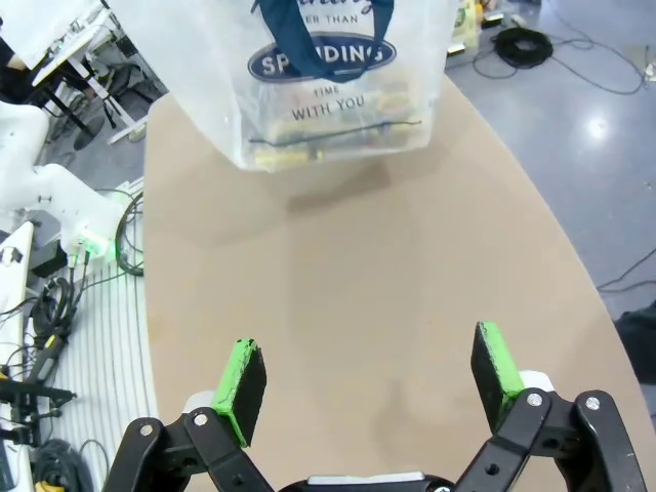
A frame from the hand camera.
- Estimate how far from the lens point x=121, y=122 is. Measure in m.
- 2.515 m.
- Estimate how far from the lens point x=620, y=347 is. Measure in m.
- 0.325 m.
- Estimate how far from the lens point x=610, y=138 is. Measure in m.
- 1.342 m.
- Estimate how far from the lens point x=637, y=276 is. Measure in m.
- 1.087 m.
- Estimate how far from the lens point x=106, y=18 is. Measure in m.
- 1.751 m.
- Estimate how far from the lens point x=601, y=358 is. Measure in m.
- 0.329 m.
